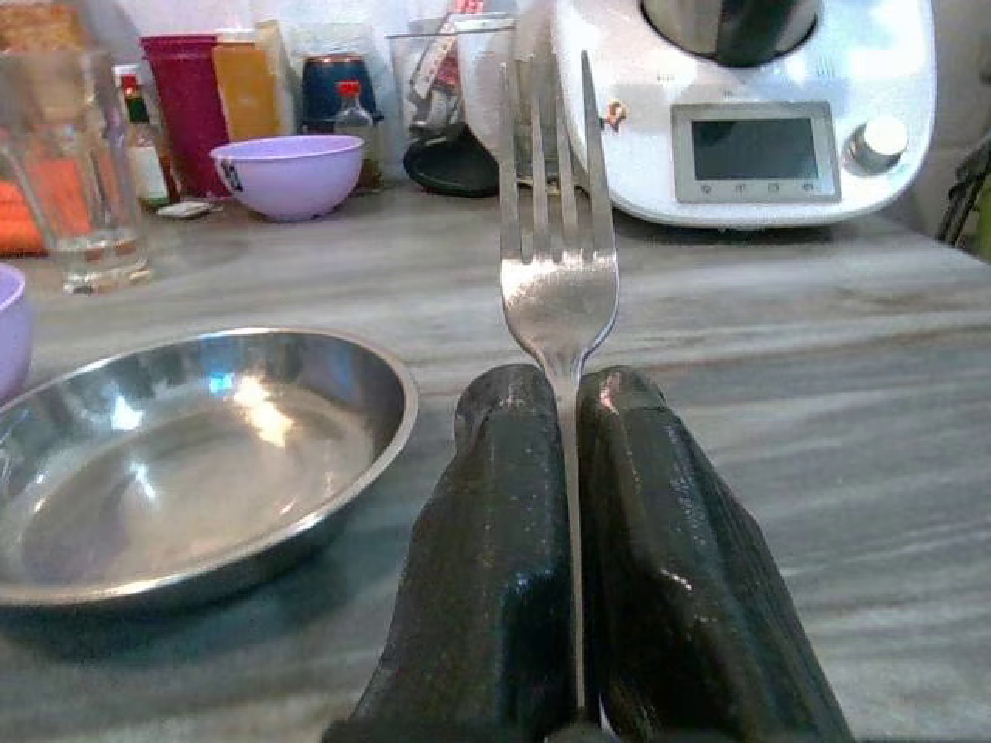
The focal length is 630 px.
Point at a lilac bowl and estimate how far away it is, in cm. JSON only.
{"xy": [298, 177], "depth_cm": 54.6}
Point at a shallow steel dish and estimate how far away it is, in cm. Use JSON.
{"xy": [171, 472], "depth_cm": 23.6}
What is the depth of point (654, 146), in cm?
47.3
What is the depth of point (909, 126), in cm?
46.4
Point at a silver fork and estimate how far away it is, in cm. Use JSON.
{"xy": [559, 293], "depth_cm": 11.8}
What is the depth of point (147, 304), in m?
0.41
